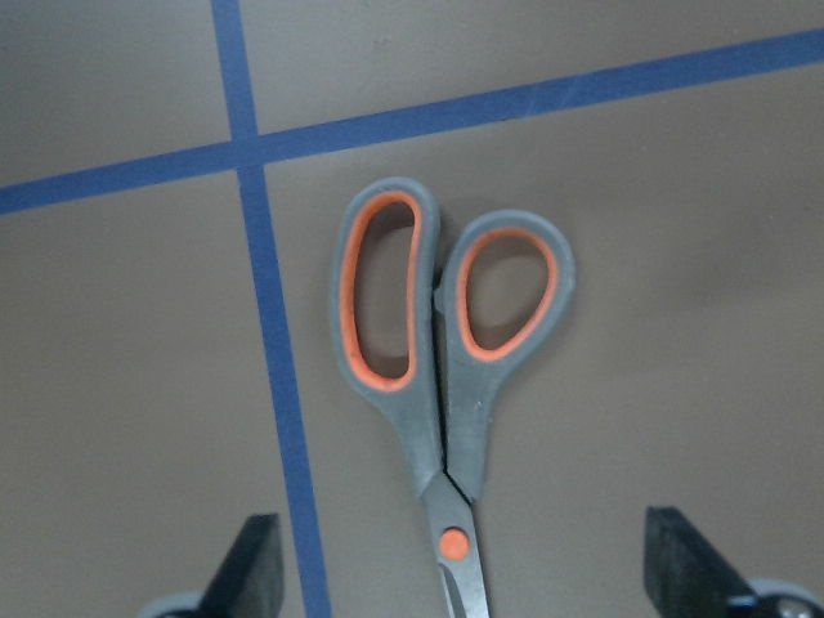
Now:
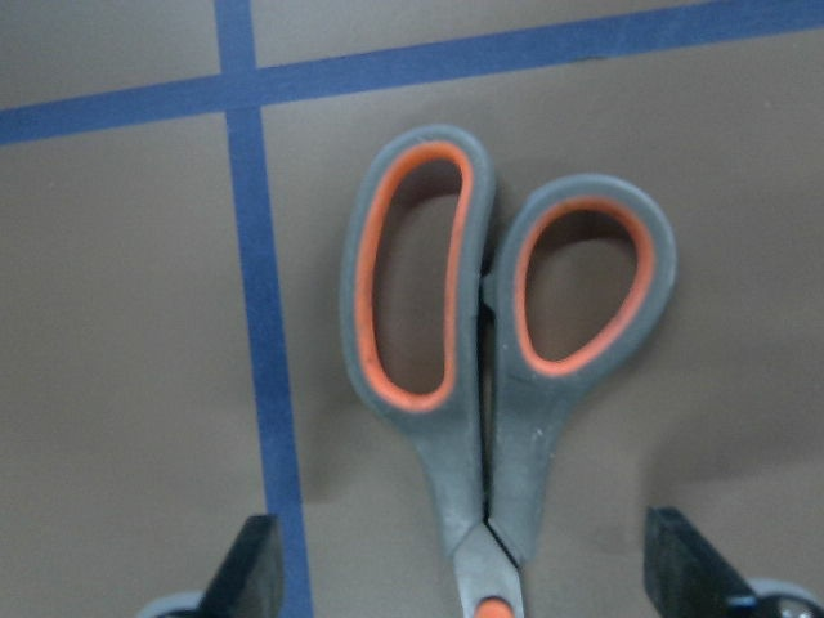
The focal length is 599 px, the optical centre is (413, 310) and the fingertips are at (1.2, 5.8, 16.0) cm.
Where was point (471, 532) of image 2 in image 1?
[434, 479]
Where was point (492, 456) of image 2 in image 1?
[446, 422]
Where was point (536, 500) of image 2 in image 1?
[480, 453]
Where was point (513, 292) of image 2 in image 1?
[455, 301]
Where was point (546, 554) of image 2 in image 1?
[493, 494]
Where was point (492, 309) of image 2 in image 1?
[442, 313]
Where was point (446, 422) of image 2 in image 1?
[410, 399]
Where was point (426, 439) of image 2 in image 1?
[397, 412]
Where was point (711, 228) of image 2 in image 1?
[602, 245]
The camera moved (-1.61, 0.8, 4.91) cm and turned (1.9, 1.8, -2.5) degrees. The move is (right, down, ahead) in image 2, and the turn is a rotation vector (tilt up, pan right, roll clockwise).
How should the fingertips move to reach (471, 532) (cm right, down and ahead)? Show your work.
Match in image 1: (434, 479)
Lens distortion: small
Without the rotation = (434, 479) rotated by (-1.9, -1.8, 2.5) degrees = (407, 501)
Disparity in x = 407 − 471 = -64 px
Pixels from centre = 407 − 413 = -6 px
Depth = (focal length × move right − pixels from centre × move ahead) ÷ disparity = (599 × (-1.61) − (-6) × 4.91) ÷ (-64) = (-964.39 − (-29.46)) ÷ (-64) = -934.93 ÷ (-64) = 14.6 cm
Right of the camera = (x − centre x) × depth ÷ focal length = (471 − 413) × 14.6 ÷ 599 = 1.4 cm
Down from the camera = (y − centre y) × depth ÷ focal length = (532 − 310) × 14.6 ÷ 599 = 5.4 cm
Offset = (right, down, depth) − fingertips = (1.4, 5.4, 14.6) − (1.2, 5.8, 16.0) = (0.2, -0.4, -1.4) cm
If I closed now, would that point be between the fingertips? yes
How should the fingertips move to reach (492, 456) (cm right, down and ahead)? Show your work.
Match in image 1: (446, 422)
Lens distortion: small
Without the rotation = (446, 422) rotated by (-1.9, -1.8, 2.5) degrees = (422, 443)
Disparity in x = 422 − 492 = -70 px
Pixels from centre = 422 − 413 = 9 px
Depth = (focal length × move right − pixels from centre × move ahead) ÷ disparity = (599 × (-1.61) − 9 × 4.91) ÷ (-70) = (-964.39 − 44.19) ÷ (-70) = -1008.58 ÷ (-70) = 14.4 cm
Right of the camera = (x − centre x) × depth ÷ focal length = (492 − 413) × 14.4 ÷ 599 = 1.9 cm
Down from the camera = (y − centre y) × depth ÷ focal length = (456 − 310) × 14.4 ÷ 599 = 3.5 cm
Offset = (right, down, depth) − fingertips = (1.9, 3.5, 14.4) − (1.2, 5.8, 16.0) = (0.7, -2.3, -1.6) cm
If I closed now, would that point be between the fingertips? no
